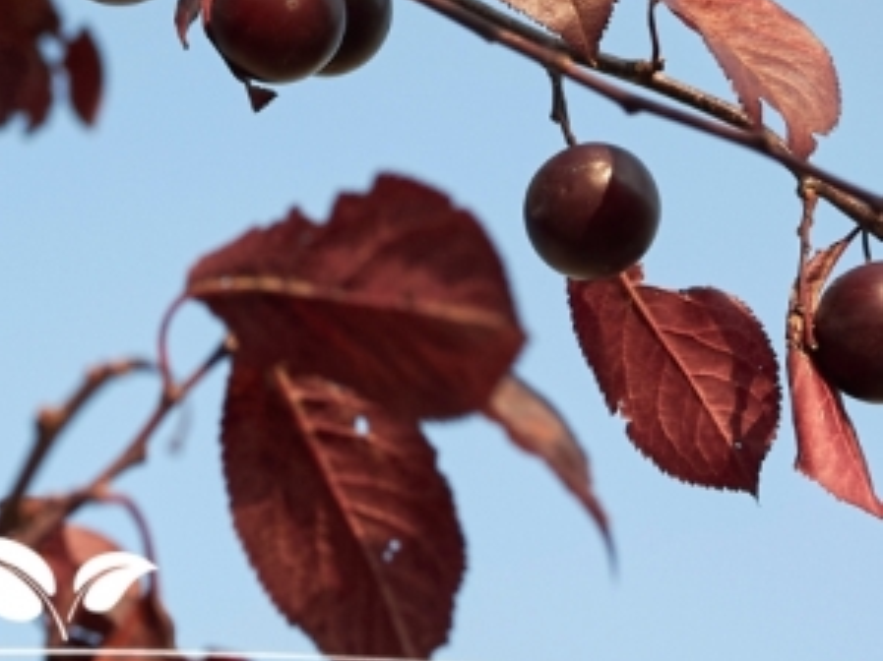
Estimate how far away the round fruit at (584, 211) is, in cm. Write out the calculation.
Edge pixels: (591, 142), (591, 280)
Physical size ≈ 2.3 cm
Size in the image = 280 − 142 = 138 px
Focal length ≈ 3630 px
Depth = focal length × physical size / size in the image = 3630 × 2.3 / 138 = 60.5 cm
